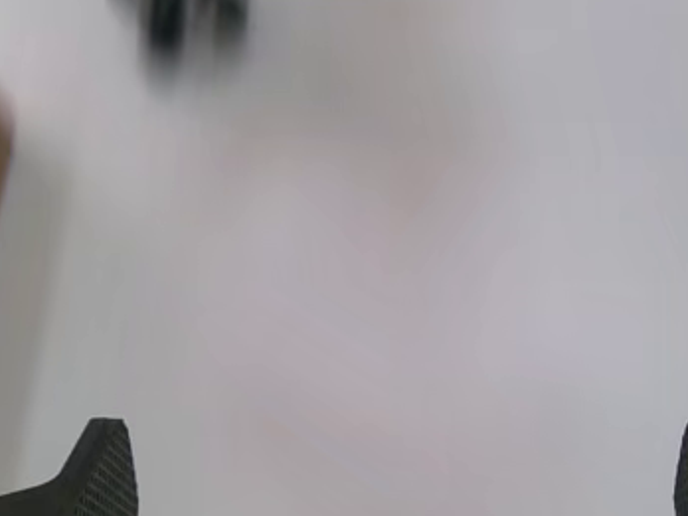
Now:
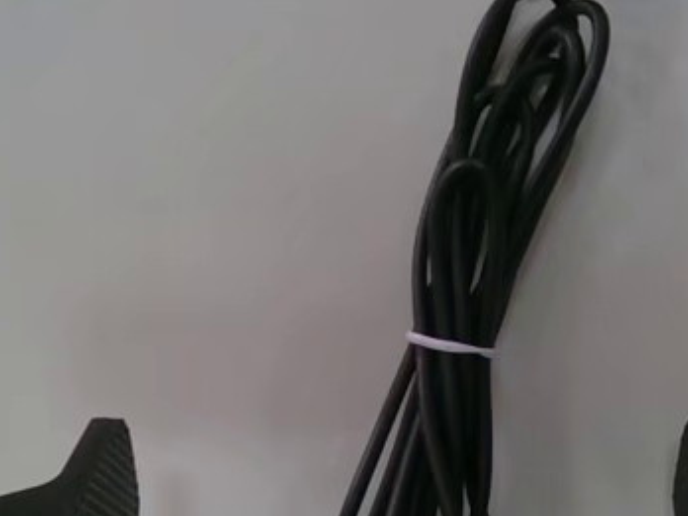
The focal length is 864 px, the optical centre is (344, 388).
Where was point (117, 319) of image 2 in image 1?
out of view
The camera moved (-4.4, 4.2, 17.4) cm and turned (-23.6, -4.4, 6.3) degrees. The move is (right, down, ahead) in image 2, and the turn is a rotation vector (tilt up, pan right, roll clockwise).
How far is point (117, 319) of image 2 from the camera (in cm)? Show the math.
Match in image 1: out of view, so can't triangulate
Estimated depth ≈ 18.8 cm
